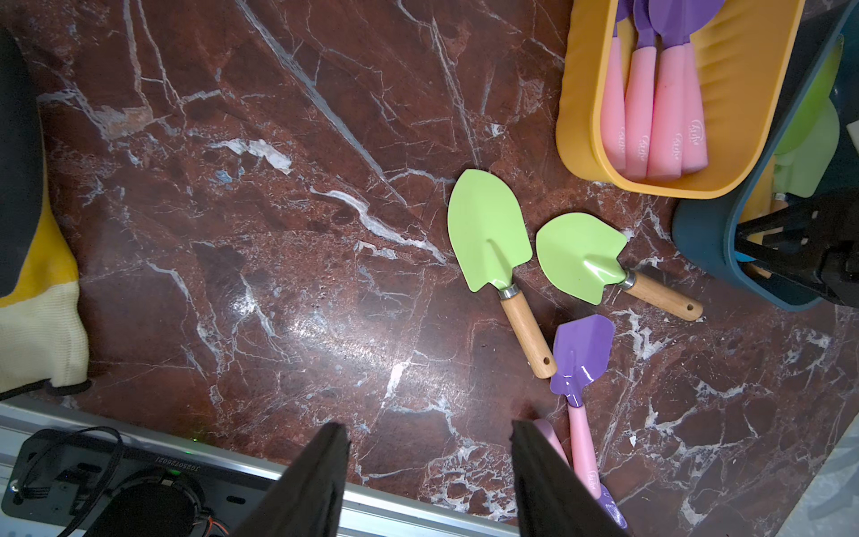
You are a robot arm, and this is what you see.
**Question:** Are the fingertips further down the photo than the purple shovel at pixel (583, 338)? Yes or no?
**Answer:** yes

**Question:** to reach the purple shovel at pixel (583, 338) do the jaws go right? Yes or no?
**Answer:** yes

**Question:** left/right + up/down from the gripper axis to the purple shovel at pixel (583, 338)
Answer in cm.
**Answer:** right by 15.8cm, then down by 11.0cm

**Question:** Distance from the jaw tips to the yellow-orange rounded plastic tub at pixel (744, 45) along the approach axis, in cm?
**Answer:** 24.0cm

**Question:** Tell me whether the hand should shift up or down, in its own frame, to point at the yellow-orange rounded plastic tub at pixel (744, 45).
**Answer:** up

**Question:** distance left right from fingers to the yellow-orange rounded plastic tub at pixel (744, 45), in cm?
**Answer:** right by 26.5cm

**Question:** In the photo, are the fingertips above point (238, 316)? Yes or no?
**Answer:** no

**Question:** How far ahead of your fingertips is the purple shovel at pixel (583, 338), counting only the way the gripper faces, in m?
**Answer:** 0.179m

